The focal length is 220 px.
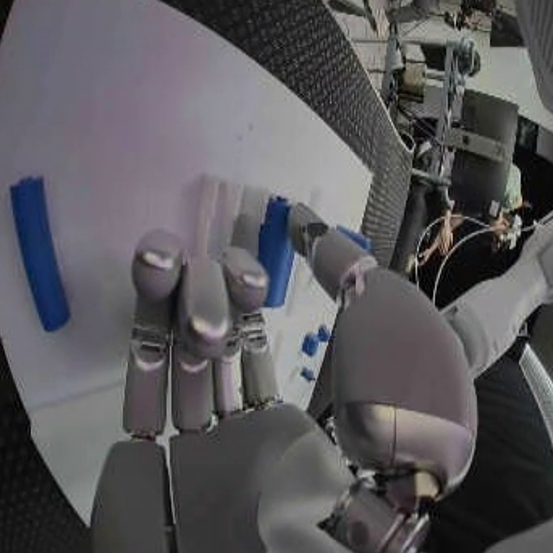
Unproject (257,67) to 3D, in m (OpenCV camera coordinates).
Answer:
(-0.013, -0.111, 0.119)

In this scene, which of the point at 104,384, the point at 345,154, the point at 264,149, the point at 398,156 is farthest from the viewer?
the point at 398,156

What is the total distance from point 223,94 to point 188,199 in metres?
0.055

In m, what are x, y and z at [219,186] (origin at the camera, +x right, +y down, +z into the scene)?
(-0.036, -0.045, 0.129)

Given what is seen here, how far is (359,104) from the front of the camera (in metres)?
0.227

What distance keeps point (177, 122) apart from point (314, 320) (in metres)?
0.246

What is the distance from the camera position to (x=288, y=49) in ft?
0.427

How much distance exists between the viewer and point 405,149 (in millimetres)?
425

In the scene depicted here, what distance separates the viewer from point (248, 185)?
0.145 meters

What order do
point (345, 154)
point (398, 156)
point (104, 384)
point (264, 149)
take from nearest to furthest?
point (104, 384) → point (264, 149) → point (345, 154) → point (398, 156)

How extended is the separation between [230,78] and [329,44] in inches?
4.76

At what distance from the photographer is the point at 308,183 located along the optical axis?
0.193 metres

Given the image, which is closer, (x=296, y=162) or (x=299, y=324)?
(x=296, y=162)

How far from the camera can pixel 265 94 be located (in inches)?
5.14

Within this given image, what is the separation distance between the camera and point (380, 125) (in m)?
0.293

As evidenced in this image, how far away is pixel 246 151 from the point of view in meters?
0.135

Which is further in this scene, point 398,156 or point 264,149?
point 398,156

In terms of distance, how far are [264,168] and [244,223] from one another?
0.035m

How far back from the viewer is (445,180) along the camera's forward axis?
832 mm

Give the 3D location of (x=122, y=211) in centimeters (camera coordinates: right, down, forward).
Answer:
(-7.7, -2.6, 9.0)

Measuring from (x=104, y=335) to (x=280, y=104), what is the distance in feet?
0.553

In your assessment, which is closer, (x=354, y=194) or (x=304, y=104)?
(x=304, y=104)

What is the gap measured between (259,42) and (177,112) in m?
0.071
